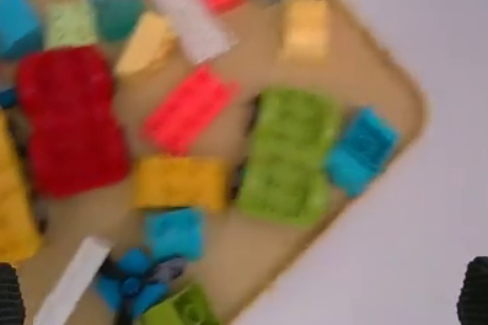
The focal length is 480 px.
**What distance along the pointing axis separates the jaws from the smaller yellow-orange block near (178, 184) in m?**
about 0.19 m

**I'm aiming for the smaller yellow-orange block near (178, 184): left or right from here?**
left

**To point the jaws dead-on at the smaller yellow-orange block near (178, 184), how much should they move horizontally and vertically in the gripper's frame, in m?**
left by 0.04 m; down by 0.10 m

